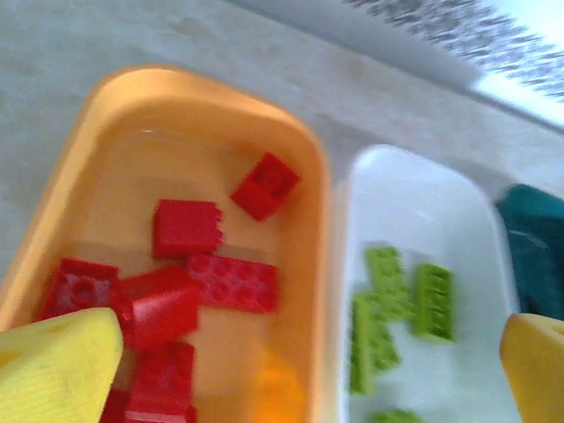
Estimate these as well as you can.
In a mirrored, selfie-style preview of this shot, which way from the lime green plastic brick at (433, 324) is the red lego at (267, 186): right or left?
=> right
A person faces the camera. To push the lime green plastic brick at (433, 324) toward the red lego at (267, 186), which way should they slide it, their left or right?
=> right
